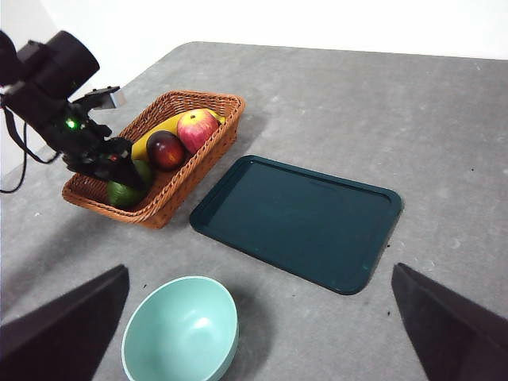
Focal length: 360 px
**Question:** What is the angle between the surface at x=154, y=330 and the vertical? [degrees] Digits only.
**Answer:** 26

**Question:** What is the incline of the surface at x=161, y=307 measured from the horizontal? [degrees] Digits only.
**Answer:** 71

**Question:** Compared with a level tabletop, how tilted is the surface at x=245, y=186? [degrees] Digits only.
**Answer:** 0

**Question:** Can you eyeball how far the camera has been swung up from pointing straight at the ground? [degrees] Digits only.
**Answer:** 46

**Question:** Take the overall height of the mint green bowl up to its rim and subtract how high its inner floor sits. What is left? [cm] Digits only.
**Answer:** 5.2

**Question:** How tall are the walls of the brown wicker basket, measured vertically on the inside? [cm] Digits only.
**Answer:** 5.8

